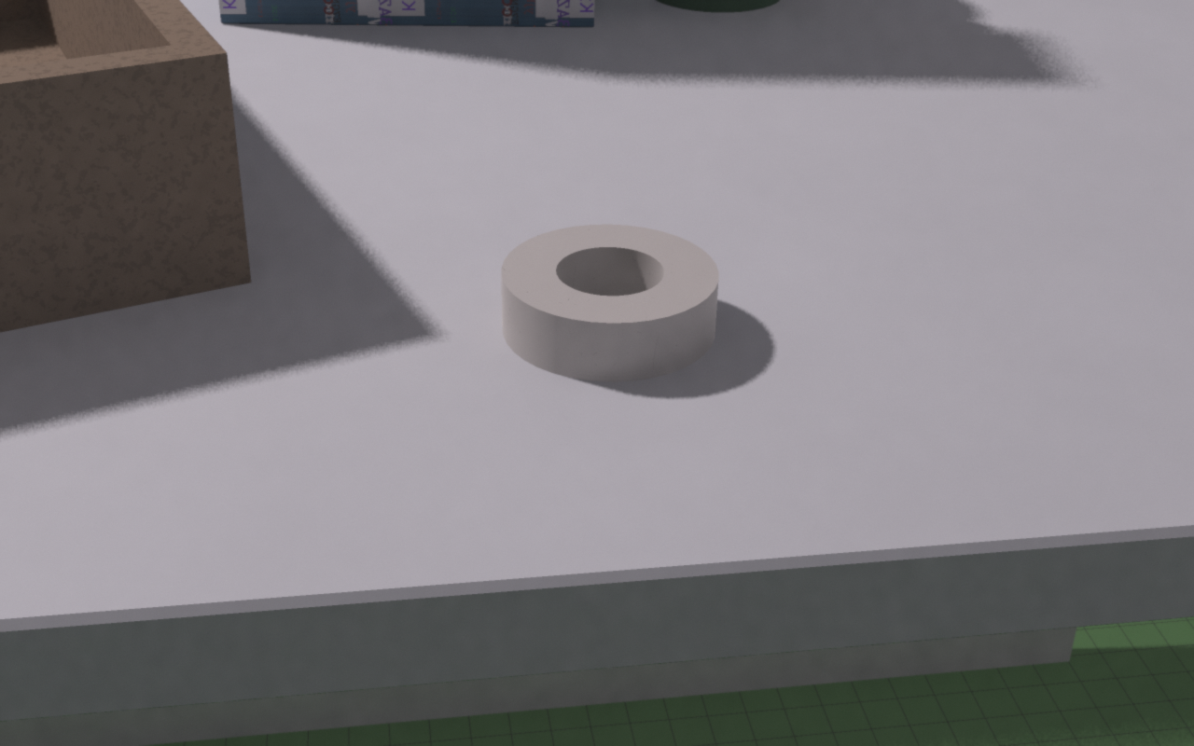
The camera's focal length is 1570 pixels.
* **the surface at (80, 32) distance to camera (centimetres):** 60.8
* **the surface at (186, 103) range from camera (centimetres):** 45.6
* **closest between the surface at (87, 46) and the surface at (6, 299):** surface at (6, 299)
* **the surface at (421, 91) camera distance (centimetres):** 64.0
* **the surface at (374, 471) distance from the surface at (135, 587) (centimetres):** 6.9
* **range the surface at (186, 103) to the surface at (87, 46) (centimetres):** 17.1
